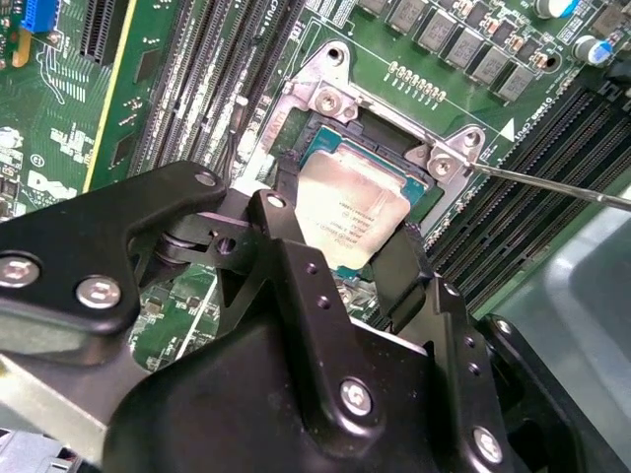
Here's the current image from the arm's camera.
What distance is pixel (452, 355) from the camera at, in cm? 8.5 cm
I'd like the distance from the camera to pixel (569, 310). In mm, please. 149 mm
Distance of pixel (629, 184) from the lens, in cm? 14.5 cm
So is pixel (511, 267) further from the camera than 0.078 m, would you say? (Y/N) Y
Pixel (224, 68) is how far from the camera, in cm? 12.8 cm
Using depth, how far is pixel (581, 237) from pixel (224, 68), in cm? 15.2 cm
